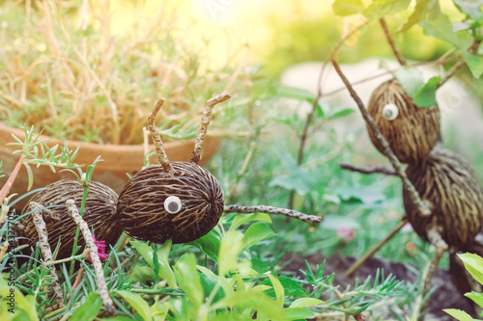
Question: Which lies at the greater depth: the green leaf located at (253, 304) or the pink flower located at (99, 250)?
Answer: pink flower

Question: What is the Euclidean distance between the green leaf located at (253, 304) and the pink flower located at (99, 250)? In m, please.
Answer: 0.141

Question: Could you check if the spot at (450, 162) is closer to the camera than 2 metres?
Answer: yes

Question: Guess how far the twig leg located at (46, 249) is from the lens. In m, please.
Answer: 0.506

